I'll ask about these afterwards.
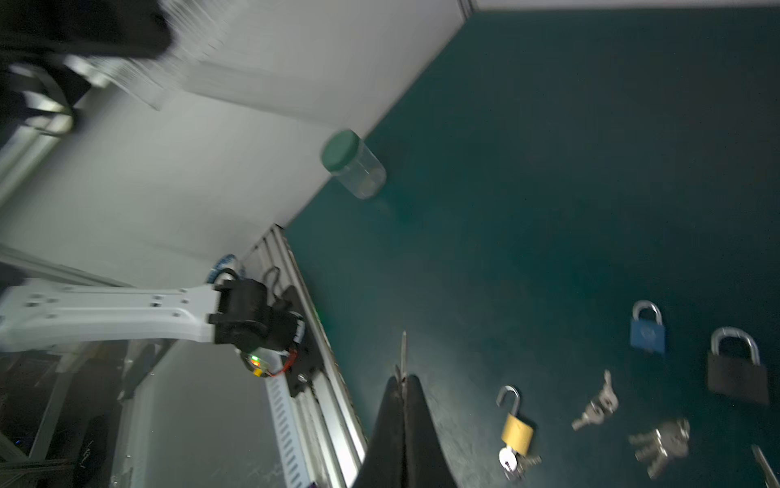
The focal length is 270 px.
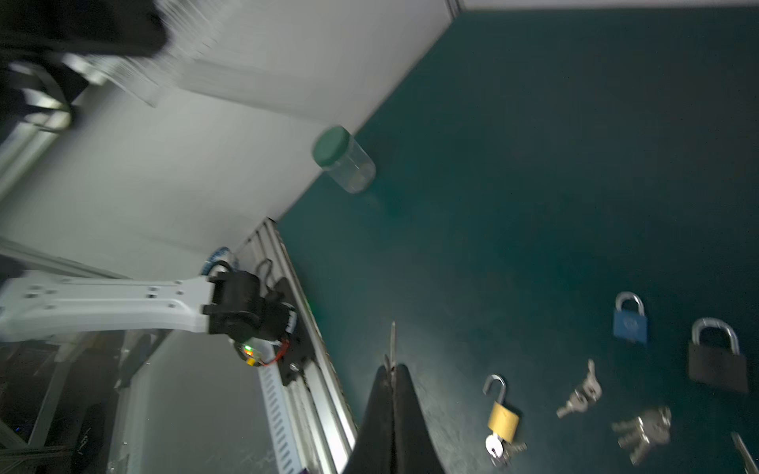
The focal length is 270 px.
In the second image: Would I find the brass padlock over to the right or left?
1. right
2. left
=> 1. right
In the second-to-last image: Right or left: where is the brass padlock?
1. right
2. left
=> 1. right
